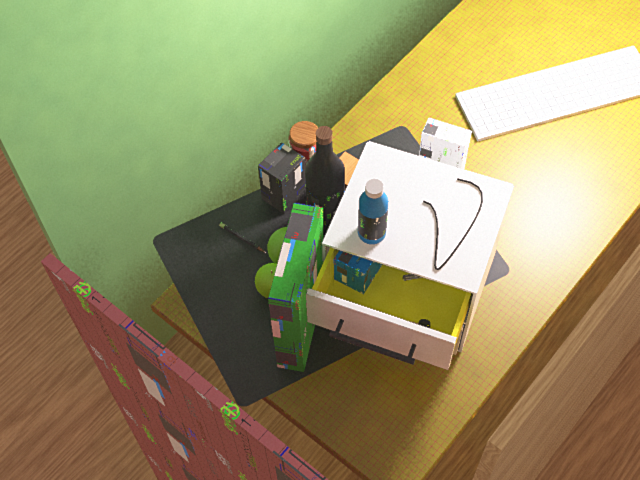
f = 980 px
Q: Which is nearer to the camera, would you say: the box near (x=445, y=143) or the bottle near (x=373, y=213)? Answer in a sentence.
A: Comparing the box near (x=445, y=143) with the bottle near (x=373, y=213), the nearer to the camera is the bottle.
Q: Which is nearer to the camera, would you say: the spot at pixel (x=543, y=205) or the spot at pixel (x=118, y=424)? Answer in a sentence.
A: Comparing the spot at pixel (x=543, y=205) with the spot at pixel (x=118, y=424), the nearer to the camera is the spot at pixel (x=543, y=205).
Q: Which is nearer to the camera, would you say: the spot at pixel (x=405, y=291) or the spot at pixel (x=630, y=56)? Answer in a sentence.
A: Comparing the spot at pixel (x=405, y=291) with the spot at pixel (x=630, y=56), the nearer to the camera is the spot at pixel (x=405, y=291).
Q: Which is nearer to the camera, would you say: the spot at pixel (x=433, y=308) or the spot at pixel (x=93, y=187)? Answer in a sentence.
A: Comparing the spot at pixel (x=433, y=308) with the spot at pixel (x=93, y=187), the nearer to the camera is the spot at pixel (x=433, y=308).
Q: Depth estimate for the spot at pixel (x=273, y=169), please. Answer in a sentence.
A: As far as I can tell, the spot at pixel (x=273, y=169) is 6 feet from the camera.
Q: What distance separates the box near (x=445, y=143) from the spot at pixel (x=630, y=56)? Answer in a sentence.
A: A string stretched from the box near (x=445, y=143) to the spot at pixel (x=630, y=56) would measure 2 feet.
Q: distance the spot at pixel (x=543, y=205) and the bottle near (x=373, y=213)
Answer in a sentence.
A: The straight-line distance between the spot at pixel (x=543, y=205) and the bottle near (x=373, y=213) is 2 feet.
